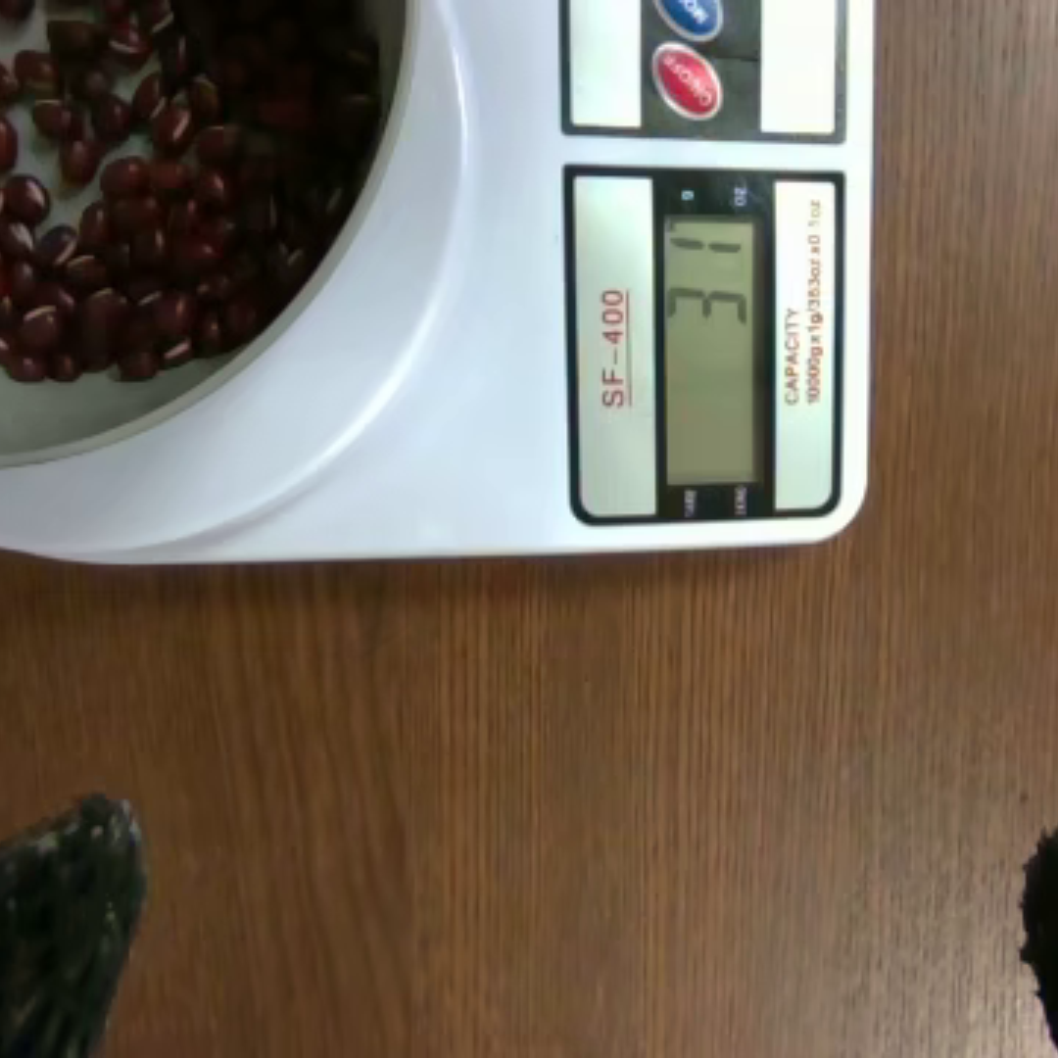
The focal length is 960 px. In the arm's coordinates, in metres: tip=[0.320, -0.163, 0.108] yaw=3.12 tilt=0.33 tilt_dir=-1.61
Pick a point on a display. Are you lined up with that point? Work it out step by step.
Display: pixel (712, 427)
Going straight down, the gripper lands at: (594, 617)
Error right in the picture ≈ 0.023 m
Error up in the picture ≈ 0.044 m
Picture right, in the arm's axes = (cos(yaw), sin(yaw)) = (cos(3.12), sin(3.12)) = (-1.000, 0.022)
Picture up, in the arm's axes = (-sin(yaw), cos(yaw)) = (-0.022, -1.000)
Move = error right × picture right + error up × picture up = 0.023 × (-1.000, 0.022) + 0.044 × (-0.022, -1.000) = (-0.024, -0.043) m
Target = tip + move = (0.320, -0.163) + (-0.024, -0.043) = (0.296, -0.206) m
Distance to move = √((-0.024)² + (-0.043)²) = 0.049 m
Lined up (within 0.02 m)? 0.049 ≥ 0.02, so no
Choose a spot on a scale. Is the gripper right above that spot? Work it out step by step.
Scale: pixel (556, 380)
Going straight down, the gripper lands at: (594, 617)
Error right in the picture ≈ -0.008 m
Error up in the picture ≈ 0.052 m
Picture right, in the arm's axes = (cos(yaw), sin(yaw)) = (cos(3.12), sin(3.12)) = (-1.000, 0.022)
Picture up, in the arm's axes = (-sin(yaw), cos(yaw)) = (-0.022, -1.000)
Move = error right × picture right + error up × picture up = -0.008 × (-1.000, 0.022) + 0.052 × (-0.022, -1.000) = (0.007, -0.052) m
Target = tip + move = (0.320, -0.163) + (0.007, -0.052) = (0.327, -0.215) m
Distance to move = √(0.007² + (-0.052)²) = 0.052 m
Lined up (within 0.02 m)? 0.052 ≥ 0.02, so no
